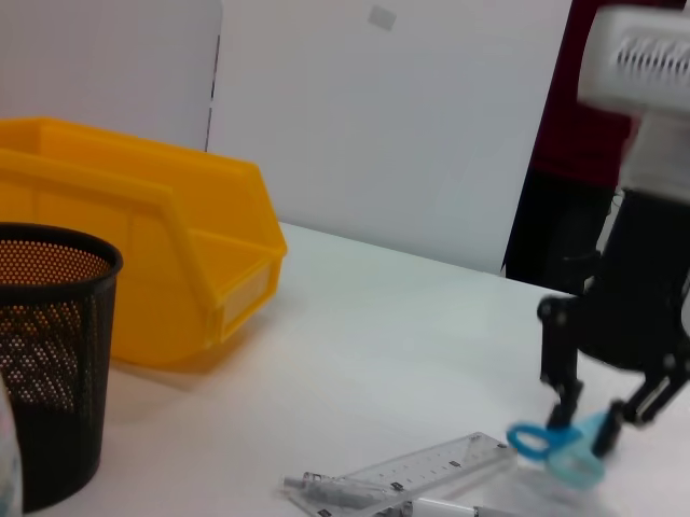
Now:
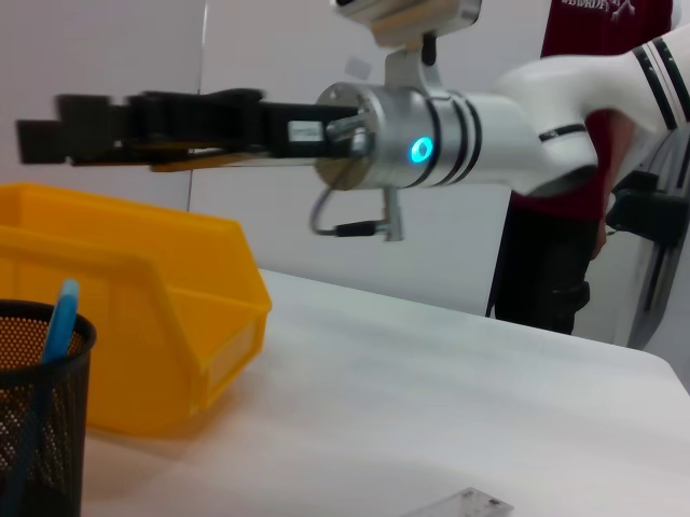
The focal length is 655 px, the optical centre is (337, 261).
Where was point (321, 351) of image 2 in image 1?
[334, 299]
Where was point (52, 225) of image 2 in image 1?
[71, 160]
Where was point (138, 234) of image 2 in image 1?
[156, 172]
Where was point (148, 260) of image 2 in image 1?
[166, 192]
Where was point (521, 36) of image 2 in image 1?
out of view
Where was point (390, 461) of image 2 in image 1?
[398, 404]
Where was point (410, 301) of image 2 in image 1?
[423, 256]
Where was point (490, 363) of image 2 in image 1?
[501, 319]
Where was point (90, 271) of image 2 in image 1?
[108, 202]
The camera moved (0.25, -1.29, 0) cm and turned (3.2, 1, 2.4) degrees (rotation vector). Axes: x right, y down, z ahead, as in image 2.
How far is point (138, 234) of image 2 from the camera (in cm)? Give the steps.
Match in image 1: (156, 172)
Lens distortion: small
With the camera's turn undone = (156, 172) rotated by (-3.2, -1, -2.4) degrees = (142, 217)
Parallax in y = 217 - 234 = -17 px
Pixels from centre = 217 - 261 = -44 px
Depth = (focal length · move down - pixels from centre · move ahead) / parallax = (655 · (-1.29) - (-44) · 0) / (-17) = (-844.95 - 0) / (-17) = -844.95 / (-17) = 49.7 cm
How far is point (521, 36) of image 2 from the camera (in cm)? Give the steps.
Match in image 1: out of view, so can't triangulate
Depth by eye ≈ 73.0 cm
